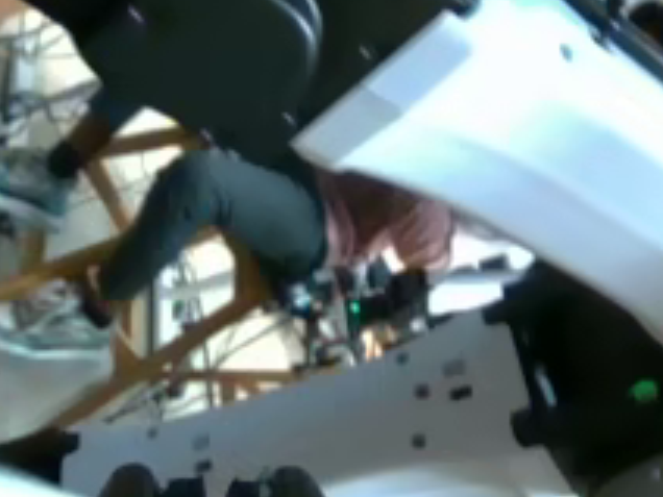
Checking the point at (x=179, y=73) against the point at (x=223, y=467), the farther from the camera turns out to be the point at (x=223, y=467).
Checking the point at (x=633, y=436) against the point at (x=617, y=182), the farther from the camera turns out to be the point at (x=633, y=436).
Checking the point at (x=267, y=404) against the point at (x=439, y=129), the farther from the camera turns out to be the point at (x=267, y=404).
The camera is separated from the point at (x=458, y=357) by 382 millimeters.
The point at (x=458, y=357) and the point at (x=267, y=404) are 77 millimeters apart.
